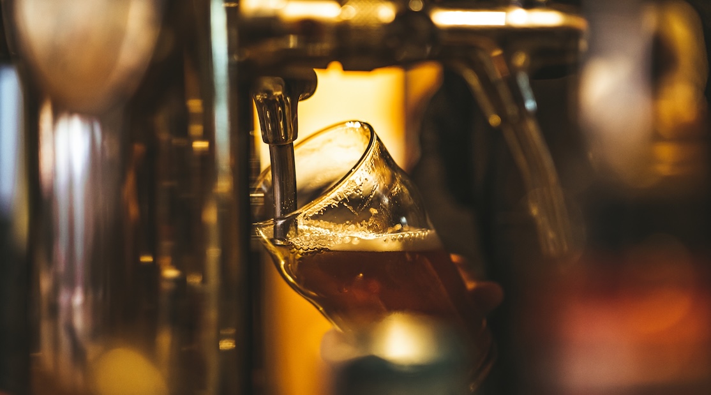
(1) For a 10 cm opening, is the beer glass near (x=367, y=240) narrow enough?
Solution: yes
(2) At what distance from the camera does the beer glass near (x=367, y=240) appear? Answer in a sentence.
Solution: I'd estimate 48.9 cm.
(3) What is the longest measurement of the glass rim? Tell me briefly.
Solution: Somewhere around 7.1 cm.
